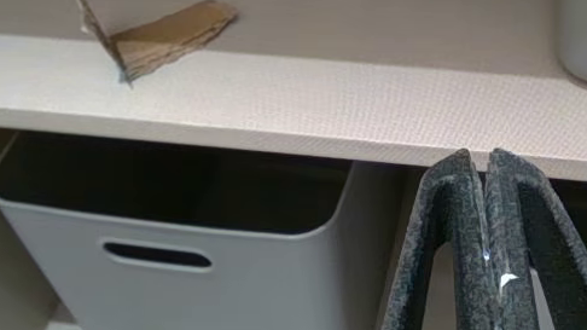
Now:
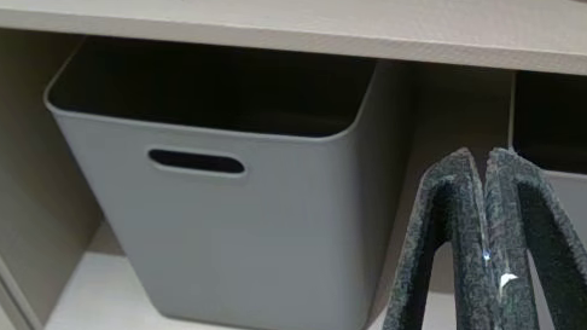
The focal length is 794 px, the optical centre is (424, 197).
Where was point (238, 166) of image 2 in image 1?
[203, 260]
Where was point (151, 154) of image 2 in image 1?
[107, 246]
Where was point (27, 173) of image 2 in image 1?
out of view
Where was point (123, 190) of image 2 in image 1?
[80, 281]
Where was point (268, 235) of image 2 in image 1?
[242, 326]
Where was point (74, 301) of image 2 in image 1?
out of view
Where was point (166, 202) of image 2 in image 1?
[126, 292]
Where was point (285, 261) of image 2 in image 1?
out of view
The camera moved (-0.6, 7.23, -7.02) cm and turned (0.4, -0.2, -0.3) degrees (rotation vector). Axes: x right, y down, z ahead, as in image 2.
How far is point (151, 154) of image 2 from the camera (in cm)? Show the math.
Same point in image 1: (107, 246)
Lens distortion: small
With the camera's turn undone = (107, 246) rotated by (-0.4, 0.2, 0.3) degrees = (110, 250)
Parallax in y = 250 − 154 = 96 px
Pixels from centre = 250 − 197 = 53 px
Depth = (focal length × move down − pixels from centre × move ahead) ÷ parallax = (794 × 7.23 − 53 × (-7.02)) ÷ 96 = (5740.62 − (-372.06)) ÷ 96 = 6112.68 ÷ 96 = 63.7 cm
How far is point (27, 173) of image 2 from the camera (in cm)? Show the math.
Same point in image 1: out of view, so can't triangulate
Depth by eye ≈ 76.9 cm
